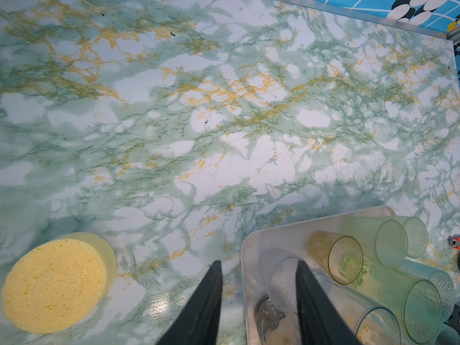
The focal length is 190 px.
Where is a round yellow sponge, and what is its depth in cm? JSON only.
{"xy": [59, 281], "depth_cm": 24.0}
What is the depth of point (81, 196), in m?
0.282
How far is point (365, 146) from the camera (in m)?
0.463
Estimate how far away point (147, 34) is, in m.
0.329
